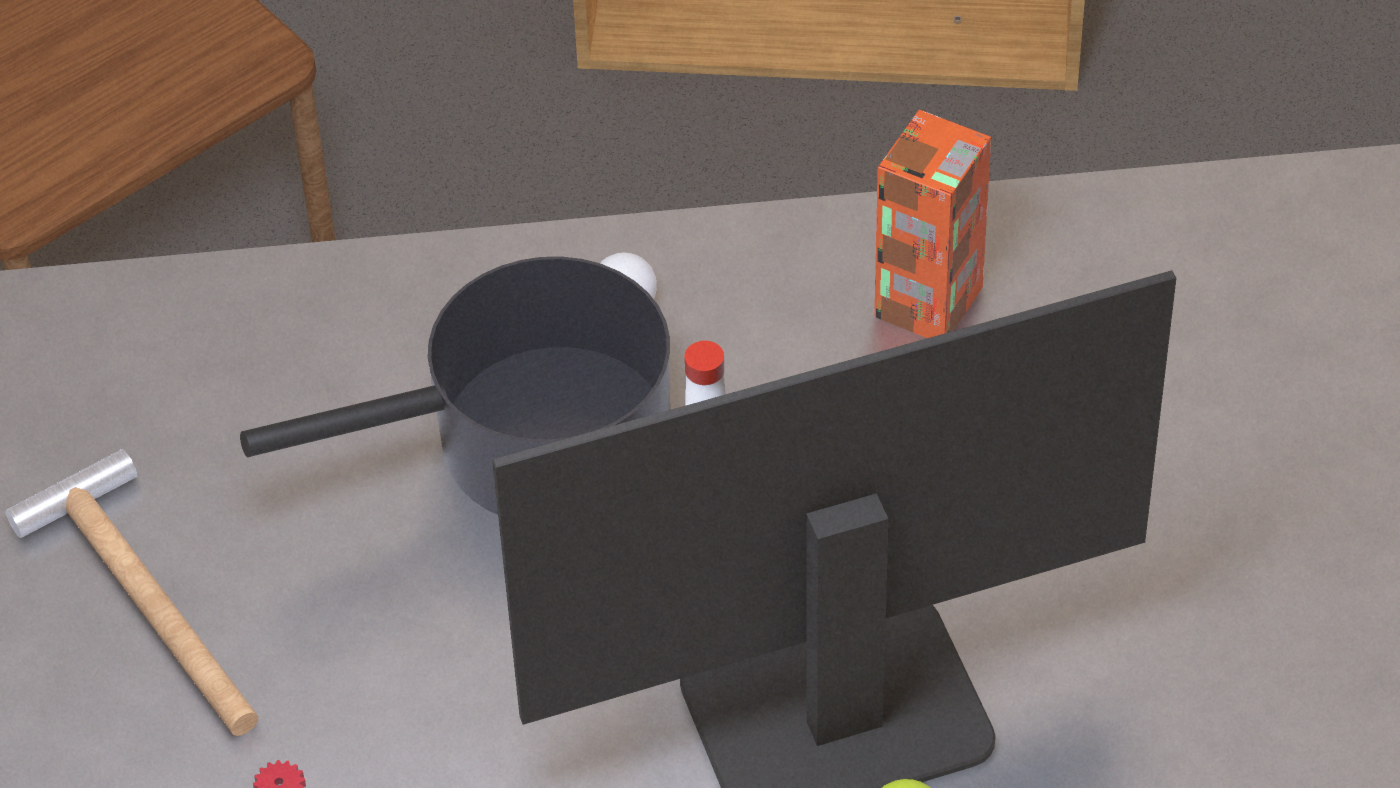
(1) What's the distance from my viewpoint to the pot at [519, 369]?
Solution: From where the picture was taken, the pot at [519, 369] is about 3.15 m away.
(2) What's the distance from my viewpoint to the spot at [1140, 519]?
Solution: From where the picture was taken, the spot at [1140, 519] is about 2.85 m away.
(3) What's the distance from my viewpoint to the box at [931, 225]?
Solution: From where the picture was taken, the box at [931, 225] is about 3.06 m away.
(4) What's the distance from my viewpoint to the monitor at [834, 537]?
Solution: From where the picture was taken, the monitor at [834, 537] is about 2.69 m away.
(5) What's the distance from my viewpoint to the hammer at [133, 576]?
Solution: From where the picture was taken, the hammer at [133, 576] is about 2.99 m away.
